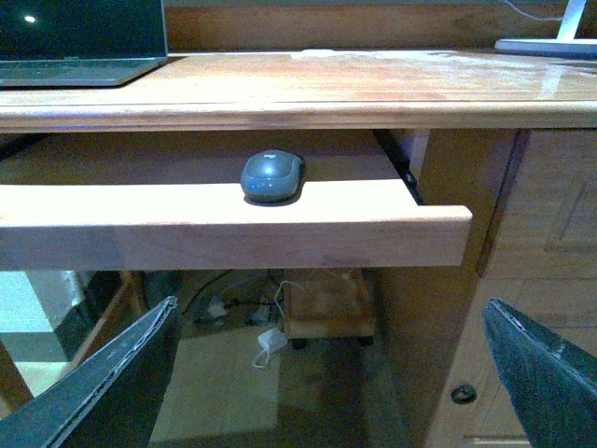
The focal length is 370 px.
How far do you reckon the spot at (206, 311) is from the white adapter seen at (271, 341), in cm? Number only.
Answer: 25.7
